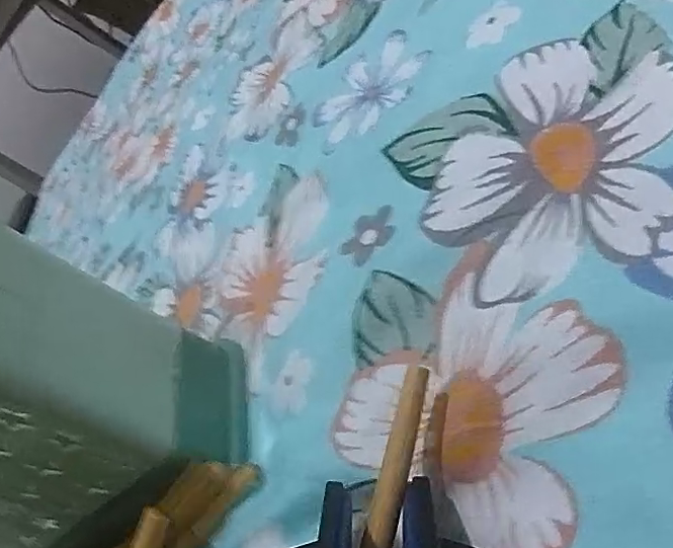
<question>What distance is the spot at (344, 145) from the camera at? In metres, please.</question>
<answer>About 0.197 m</answer>
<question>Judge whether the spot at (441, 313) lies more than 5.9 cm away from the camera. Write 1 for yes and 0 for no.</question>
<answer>1</answer>
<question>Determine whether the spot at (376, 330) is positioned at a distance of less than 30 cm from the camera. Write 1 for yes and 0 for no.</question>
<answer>1</answer>
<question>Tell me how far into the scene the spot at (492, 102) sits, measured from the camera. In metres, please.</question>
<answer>About 0.154 m</answer>
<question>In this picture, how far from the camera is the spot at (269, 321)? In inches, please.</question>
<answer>About 7.3 in</answer>
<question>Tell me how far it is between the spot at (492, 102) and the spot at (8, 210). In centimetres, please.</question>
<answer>About 182.1 cm</answer>
